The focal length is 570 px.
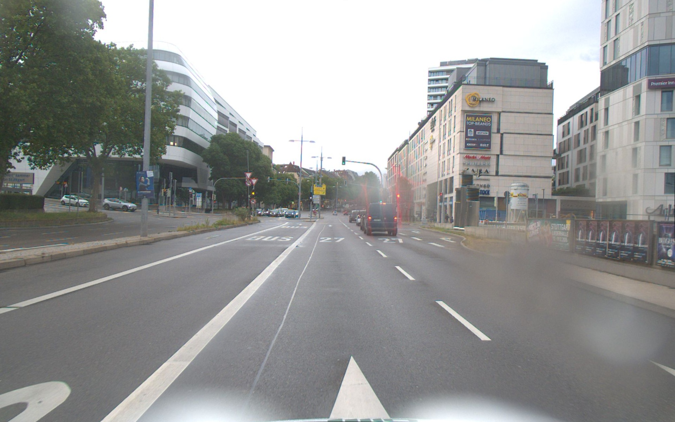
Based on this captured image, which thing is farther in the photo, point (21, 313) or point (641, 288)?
point (641, 288)

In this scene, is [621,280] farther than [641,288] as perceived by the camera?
Yes

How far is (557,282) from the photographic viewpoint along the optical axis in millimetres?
12936

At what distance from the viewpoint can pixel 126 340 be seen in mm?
6834

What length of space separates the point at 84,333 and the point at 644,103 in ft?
227

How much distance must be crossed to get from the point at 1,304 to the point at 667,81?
68.9m

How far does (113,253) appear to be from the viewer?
18501 mm

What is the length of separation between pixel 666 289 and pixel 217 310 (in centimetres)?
838

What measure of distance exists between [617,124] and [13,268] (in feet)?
234

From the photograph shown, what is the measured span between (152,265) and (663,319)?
11937mm

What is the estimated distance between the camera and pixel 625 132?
68.0m

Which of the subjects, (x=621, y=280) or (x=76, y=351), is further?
(x=621, y=280)

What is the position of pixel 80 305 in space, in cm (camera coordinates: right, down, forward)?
(-422, 150, 913)

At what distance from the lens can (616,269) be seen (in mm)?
13506

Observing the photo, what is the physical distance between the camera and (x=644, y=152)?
6372 cm

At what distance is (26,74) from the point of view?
33.6 meters

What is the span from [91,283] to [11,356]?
5.87 m

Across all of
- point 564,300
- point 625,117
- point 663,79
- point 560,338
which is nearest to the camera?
point 560,338

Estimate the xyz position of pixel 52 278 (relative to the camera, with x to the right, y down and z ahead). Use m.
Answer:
(-6.39, 1.49, 12.47)

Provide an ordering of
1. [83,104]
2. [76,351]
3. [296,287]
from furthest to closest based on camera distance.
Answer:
[83,104] > [296,287] > [76,351]

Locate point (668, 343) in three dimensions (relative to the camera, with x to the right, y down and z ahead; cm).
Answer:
(404, 161, 704)

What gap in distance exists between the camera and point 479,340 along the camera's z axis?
7.04 meters

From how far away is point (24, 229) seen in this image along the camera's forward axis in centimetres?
3593
